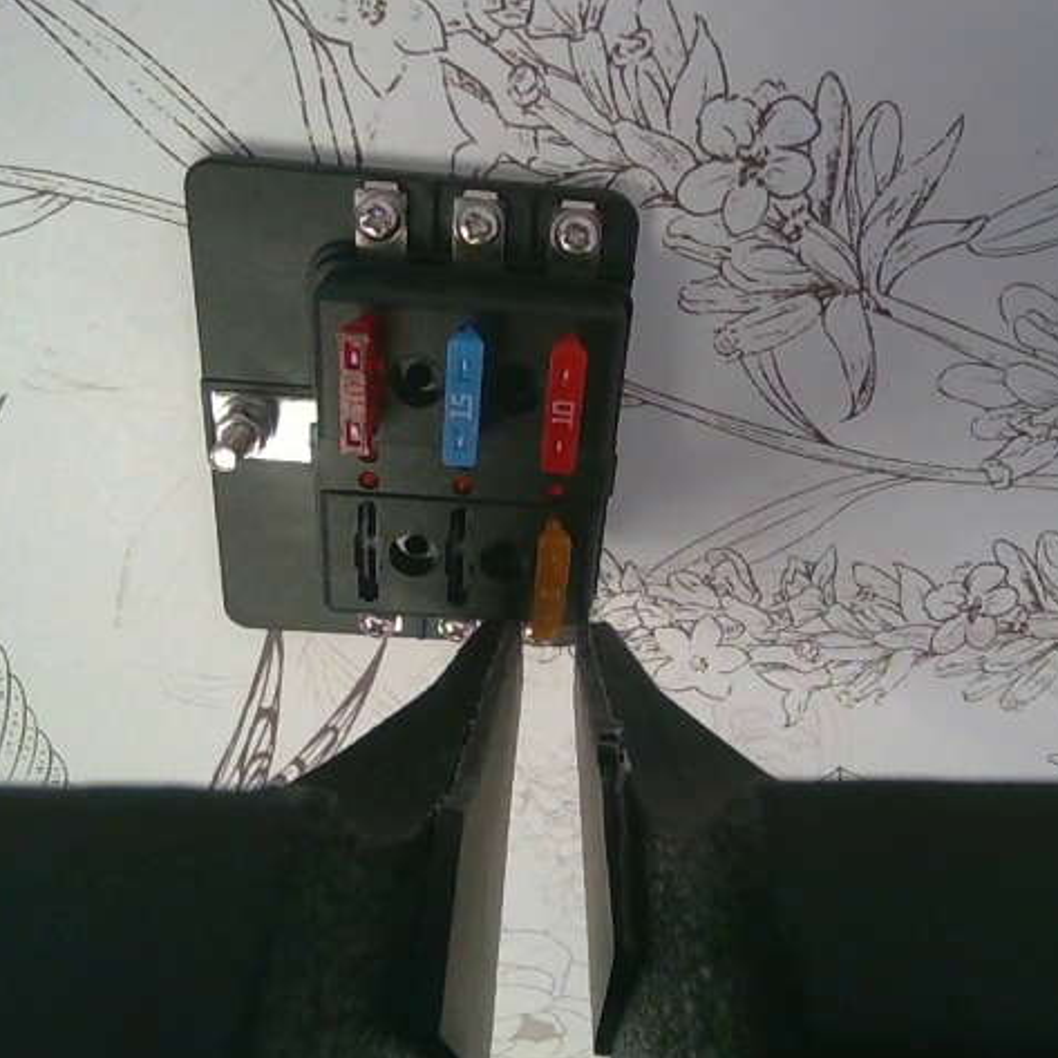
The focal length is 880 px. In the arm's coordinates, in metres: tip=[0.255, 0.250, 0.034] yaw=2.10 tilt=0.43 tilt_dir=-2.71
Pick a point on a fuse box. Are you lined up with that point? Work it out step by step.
Fuse box: at (414, 334)
Where the gripper would land: (526, 634)
Error right in the picture ~ -0.015 m
Error up in the picture ~ 0.051 m
Picture right, in the arm's axes = (cos(yaw), sin(yaw)) = (cos(2.10), sin(2.10)) = (-0.505, 0.863)
Picture up, in the arm's axes = (-sin(yaw), cos(yaw)) = (-0.863, -0.505)
Move = error right * picture right + error up * picture up = -0.015 * (-0.505, 0.863) + 0.051 * (-0.863, -0.505) = (-0.036, -0.039) m
New position = tip + move = (0.255, 0.250) + (-0.036, -0.039) = (0.219, 0.211) m
Length of the move = sqrt((-0.036)**2 + (-0.039)**2) = 0.053 m
Lined up (within 0.02 m)? 0.053 >= 0.02, so no
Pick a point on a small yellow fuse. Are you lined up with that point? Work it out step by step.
Small yellow fuse: at (555, 546)
Where the gripper would land: (526, 634)
Error right in the picture ~ 0.005 m
Error up in the picture ~ 0.016 m
Picture right, in the arm's axes = (cos(yaw), sin(yaw)) = (cos(2.10), sin(2.10)) = (-0.505, 0.863)
Picture up, in the arm's axes = (-sin(yaw), cos(yaw)) = (-0.863, -0.505)
Move = error right * picture right + error up * picture up = 0.005 * (-0.505, 0.863) + 0.016 * (-0.863, -0.505) = (-0.016, -0.004) m
New position = tip + move = (0.255, 0.250) + (-0.016, -0.004) = (0.239, 0.246) m
Length of the move = sqrt((-0.016)**2 + (-0.004)**2) = 0.016 m
Lined up (within 0.02 m)? 0.016 < 0.02, so yes
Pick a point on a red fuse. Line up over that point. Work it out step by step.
Red fuse: at (569, 356)
Where the gripper would land: (526, 634)
Error right in the picture ~ 0.007 m
Error up in the picture ~ 0.048 m
Picture right, in the arm's axes = (cos(yaw), sin(yaw)) = (cos(2.10), sin(2.10)) = (-0.505, 0.863)
Picture up, in the arm's axes = (-sin(yaw), cos(yaw)) = (-0.863, -0.505)
Move = error right * picture right + error up * picture up = 0.007 * (-0.505, 0.863) + 0.048 * (-0.863, -0.505) = (-0.045, -0.018) m
New position = tip + move = (0.255, 0.250) + (-0.045, -0.018) = (0.210, 0.232) m
Length of the move = sqrt((-0.045)**2 + (-0.018)**2) = 0.048 m
Lined up already (within 0.02 m)? 0.048 >= 0.02, so no
